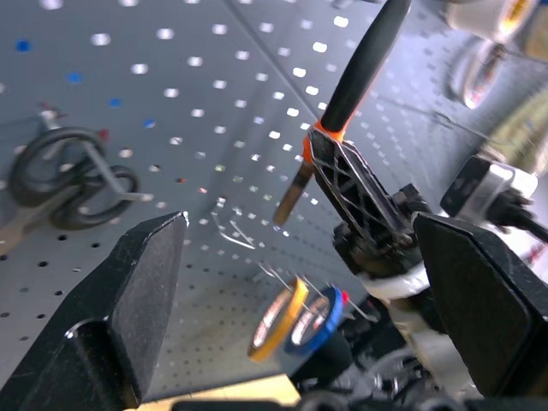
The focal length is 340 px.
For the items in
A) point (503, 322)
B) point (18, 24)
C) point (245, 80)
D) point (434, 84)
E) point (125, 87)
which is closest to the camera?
point (503, 322)

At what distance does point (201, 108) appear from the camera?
236mm

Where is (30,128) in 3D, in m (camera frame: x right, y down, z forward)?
(-0.129, -0.041, 0.177)

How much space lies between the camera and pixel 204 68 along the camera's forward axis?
0.220 m

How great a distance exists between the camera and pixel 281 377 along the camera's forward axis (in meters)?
0.679

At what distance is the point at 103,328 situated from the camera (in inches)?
2.36

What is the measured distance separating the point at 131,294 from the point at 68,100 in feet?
0.524

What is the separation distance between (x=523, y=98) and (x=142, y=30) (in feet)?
2.655

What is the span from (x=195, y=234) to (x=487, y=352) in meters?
0.266

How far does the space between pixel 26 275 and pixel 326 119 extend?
0.225 m

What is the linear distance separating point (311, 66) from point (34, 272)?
0.849 feet

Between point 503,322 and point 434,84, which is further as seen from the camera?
point 434,84

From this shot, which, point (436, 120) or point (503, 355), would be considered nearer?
point (503, 355)

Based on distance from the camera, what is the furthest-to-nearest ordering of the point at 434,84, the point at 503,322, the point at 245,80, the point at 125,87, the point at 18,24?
the point at 434,84
the point at 245,80
the point at 125,87
the point at 18,24
the point at 503,322

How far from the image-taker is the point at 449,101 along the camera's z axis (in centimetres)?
47.6

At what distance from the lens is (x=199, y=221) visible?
11.96 inches

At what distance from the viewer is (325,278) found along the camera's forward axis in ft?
1.921

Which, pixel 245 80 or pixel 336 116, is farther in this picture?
pixel 245 80

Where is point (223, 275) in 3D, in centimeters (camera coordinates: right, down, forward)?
(-5.8, 7.9, 38.5)

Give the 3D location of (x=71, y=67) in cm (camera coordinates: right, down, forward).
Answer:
(-10.5, -7.3, 17.4)

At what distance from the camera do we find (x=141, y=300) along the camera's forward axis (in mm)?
72

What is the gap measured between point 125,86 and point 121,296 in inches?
6.60

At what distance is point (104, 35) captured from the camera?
0.175m
